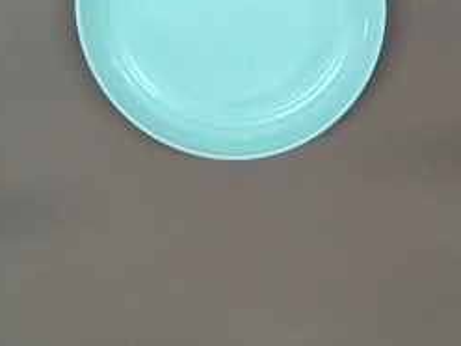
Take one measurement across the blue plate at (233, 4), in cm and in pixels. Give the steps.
True size ≈ 19.8 cm
Edge pixels: (77, 5), (385, 5)
Size in pixels = 385 − 77 = 308 px
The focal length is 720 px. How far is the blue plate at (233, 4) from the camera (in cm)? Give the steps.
Depth = focal length × true size / size in pixels = 720 × 19.8 / 308 = 46.3 cm
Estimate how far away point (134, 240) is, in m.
0.543
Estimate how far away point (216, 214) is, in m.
0.536
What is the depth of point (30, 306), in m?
0.562
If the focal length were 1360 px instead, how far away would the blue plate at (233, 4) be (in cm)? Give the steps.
Depth = focal length × true size / size in pixels = 1360 × 19.8 / 308 = 87.4 cm
